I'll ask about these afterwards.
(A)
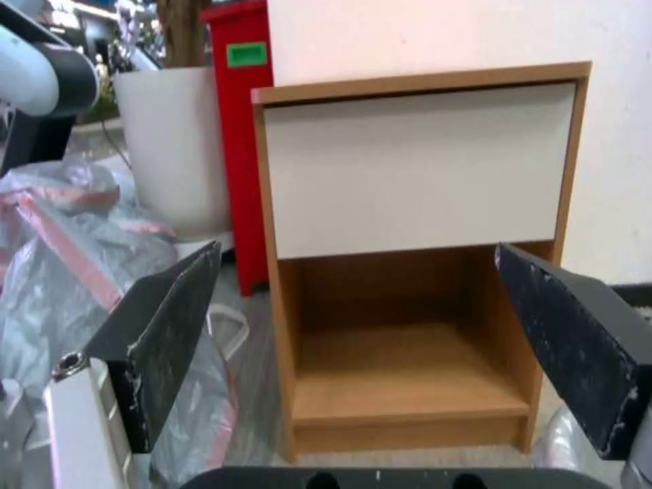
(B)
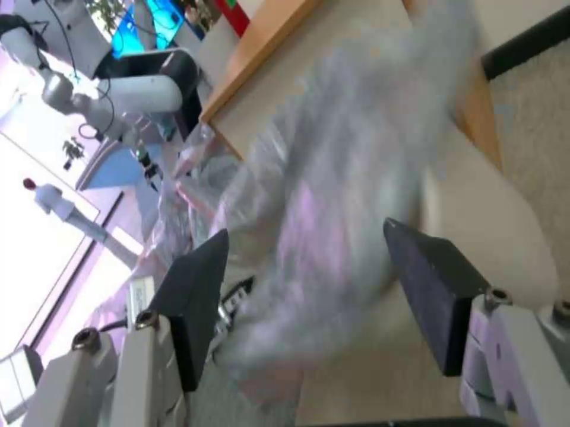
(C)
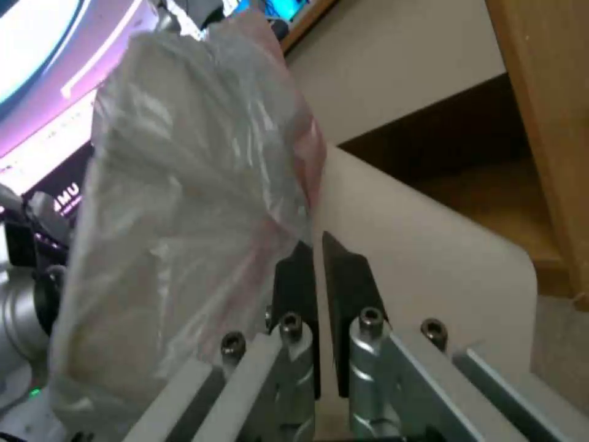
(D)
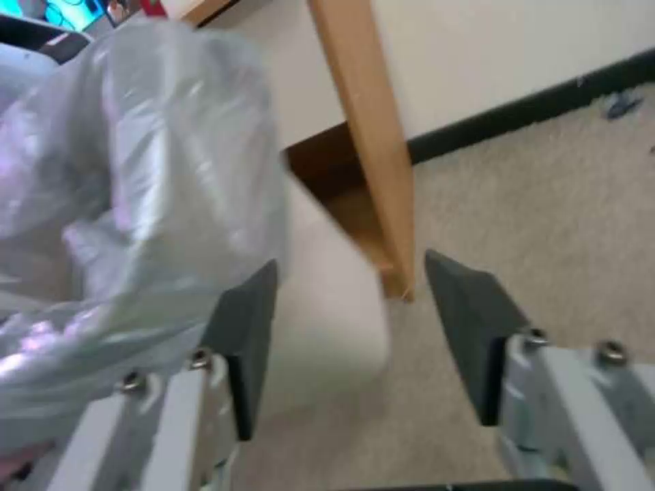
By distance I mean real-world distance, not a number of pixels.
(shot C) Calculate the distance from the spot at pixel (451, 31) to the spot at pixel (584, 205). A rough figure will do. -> 28 cm
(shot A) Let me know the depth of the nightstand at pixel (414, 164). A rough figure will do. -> 41 cm
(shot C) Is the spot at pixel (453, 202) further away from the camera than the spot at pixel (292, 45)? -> Yes
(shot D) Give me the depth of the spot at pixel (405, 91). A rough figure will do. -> 77 cm
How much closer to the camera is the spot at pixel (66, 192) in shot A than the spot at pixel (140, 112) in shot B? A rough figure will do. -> 76 cm
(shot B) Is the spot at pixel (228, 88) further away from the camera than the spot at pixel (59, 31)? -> No
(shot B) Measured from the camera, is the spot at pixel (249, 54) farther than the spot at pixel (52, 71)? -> No
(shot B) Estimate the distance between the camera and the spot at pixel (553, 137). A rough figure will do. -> 52 cm
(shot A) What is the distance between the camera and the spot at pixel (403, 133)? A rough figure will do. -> 40 cm
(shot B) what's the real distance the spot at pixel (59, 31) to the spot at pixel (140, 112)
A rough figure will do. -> 43 cm
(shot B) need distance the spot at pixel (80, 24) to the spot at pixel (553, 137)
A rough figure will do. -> 185 cm
